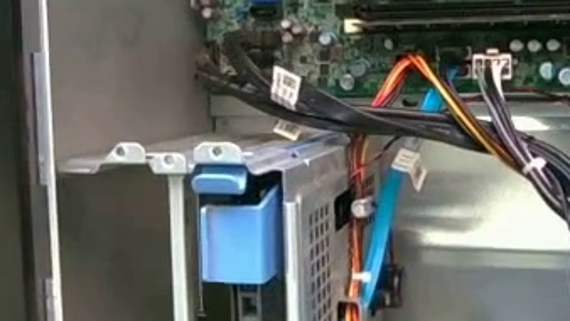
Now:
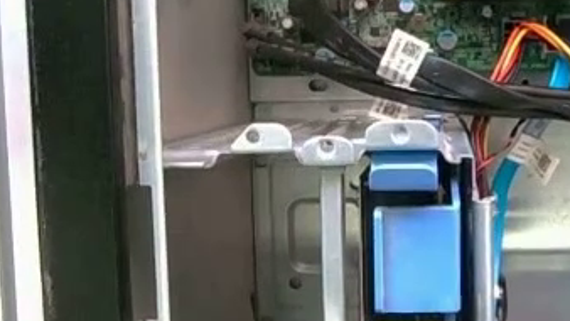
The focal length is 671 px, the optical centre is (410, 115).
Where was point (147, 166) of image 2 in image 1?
[45, 172]
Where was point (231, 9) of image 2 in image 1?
[186, 43]
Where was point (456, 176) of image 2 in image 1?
[276, 183]
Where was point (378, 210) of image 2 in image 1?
[205, 207]
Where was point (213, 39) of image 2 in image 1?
[162, 69]
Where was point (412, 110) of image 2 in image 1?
[303, 129]
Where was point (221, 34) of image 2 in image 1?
[172, 64]
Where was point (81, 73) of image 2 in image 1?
out of view
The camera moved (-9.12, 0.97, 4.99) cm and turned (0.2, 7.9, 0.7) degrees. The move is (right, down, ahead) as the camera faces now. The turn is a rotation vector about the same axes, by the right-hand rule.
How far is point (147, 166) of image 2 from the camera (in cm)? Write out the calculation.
In image 1: (45, 172)
Lens distortion: small
Corrected for the turn = (45, 172) rotated by (-0.2, -7.9, -0.7) degrees = (-85, 185)
Shift in x = -85 - 147 = -232 px
Pixels from centre = -85 - 410 = -495 px
Depth = (focal length * move right - pixels from centre * move ahead) / shift = (671 * (-9.12) - (-495) * 4.99) / (-232) = (-6119.52 - (-2470.05)) / (-232) = -3649.47 / (-232) = 15.7 cm
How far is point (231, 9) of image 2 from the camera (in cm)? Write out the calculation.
In image 1: (186, 43)
Lens distortion: small
Corrected for the turn = (186, 43) rotated by (-0.2, -7.9, -0.7) degrees = (77, 45)
Shift in x = 77 - 231 = -154 px
Pixels from centre = 77 - 410 = -333 px
Depth = (focal length * move right - pixels from centre * move ahead) / shift = (671 * (-9.12) - (-333) * 4.99) / (-154) = (-6119.52 - (-1661.67)) / (-154) = -4457.85 / (-154) = 28.9 cm
